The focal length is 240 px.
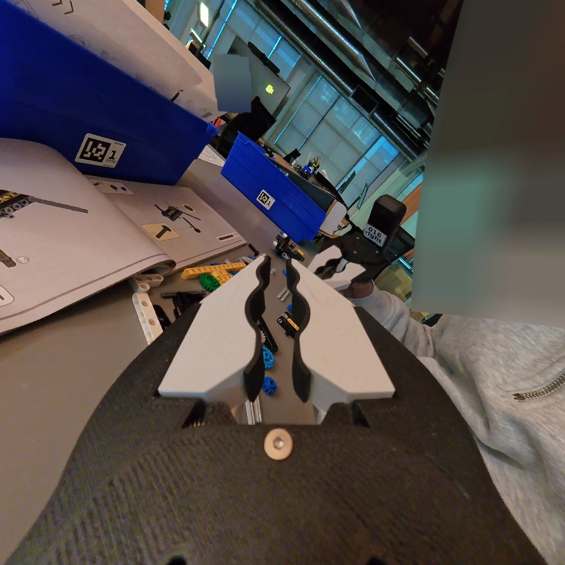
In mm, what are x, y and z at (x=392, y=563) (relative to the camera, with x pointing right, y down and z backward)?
(17, 43, -37)

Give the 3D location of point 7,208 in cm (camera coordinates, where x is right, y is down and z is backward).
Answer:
(-15.8, -4.2, -13.7)

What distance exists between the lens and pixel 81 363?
0.403 ft

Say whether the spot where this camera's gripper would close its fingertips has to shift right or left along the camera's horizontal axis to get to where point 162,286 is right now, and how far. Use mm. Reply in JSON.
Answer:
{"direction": "left", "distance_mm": 100}

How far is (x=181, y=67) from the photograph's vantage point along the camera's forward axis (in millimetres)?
206

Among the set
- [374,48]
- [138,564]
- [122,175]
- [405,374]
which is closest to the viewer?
[138,564]

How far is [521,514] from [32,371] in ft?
1.116

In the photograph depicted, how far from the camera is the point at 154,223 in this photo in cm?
24.5

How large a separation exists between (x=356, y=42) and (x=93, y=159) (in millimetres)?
5671

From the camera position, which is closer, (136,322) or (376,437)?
(376,437)

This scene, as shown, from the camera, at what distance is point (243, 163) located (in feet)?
1.856

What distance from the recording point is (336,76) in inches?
195.82

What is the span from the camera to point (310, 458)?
4.8cm

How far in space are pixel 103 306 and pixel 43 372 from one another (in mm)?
49

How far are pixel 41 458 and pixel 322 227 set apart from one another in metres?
0.604

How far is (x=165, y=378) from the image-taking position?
0.067 metres

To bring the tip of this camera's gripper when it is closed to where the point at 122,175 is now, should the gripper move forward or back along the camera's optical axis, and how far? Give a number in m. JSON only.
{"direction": "forward", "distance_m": 0.111}

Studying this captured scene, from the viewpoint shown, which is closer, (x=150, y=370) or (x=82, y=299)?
(x=150, y=370)

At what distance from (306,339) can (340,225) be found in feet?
6.382

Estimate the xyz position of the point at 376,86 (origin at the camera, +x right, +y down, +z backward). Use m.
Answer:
(1.762, -3.681, -4.456)

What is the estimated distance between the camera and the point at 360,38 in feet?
12.691

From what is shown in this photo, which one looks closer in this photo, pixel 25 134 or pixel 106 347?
pixel 106 347

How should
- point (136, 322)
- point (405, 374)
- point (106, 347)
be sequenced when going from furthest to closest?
point (136, 322) → point (106, 347) → point (405, 374)

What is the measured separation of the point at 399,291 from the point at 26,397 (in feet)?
15.706

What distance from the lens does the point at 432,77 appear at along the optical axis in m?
3.487

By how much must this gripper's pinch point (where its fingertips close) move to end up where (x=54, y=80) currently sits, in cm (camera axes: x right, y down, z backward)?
(-15.1, -11.9, -0.4)

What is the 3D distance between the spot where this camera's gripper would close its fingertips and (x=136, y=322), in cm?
10.7
